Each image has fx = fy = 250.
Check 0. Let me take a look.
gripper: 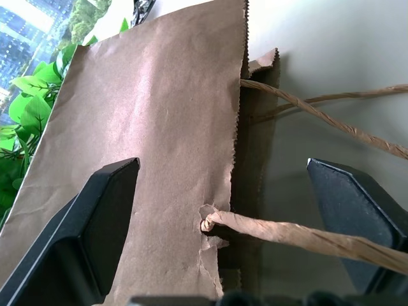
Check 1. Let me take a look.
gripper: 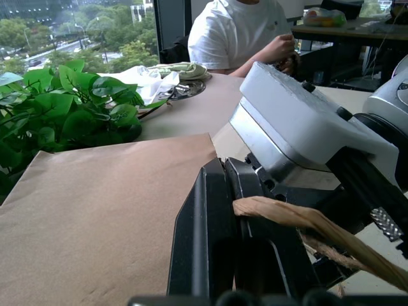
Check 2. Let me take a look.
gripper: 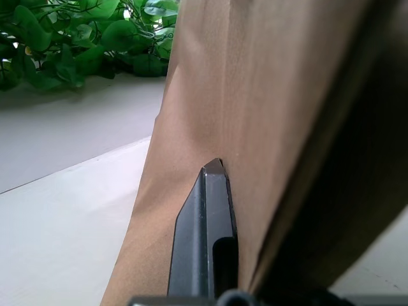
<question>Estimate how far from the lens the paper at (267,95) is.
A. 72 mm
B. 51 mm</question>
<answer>A</answer>
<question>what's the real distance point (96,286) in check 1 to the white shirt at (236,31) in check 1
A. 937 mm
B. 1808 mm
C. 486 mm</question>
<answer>A</answer>
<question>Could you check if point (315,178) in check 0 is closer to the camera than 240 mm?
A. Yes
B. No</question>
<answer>A</answer>
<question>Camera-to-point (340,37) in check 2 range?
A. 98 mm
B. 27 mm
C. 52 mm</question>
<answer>C</answer>
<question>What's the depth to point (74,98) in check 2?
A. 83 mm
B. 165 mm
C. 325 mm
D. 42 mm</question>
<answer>C</answer>
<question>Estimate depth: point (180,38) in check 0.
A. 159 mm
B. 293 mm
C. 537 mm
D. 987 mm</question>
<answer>A</answer>
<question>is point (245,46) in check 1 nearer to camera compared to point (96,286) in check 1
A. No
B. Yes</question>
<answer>A</answer>
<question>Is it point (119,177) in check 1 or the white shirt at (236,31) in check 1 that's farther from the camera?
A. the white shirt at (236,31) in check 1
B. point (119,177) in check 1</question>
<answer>A</answer>
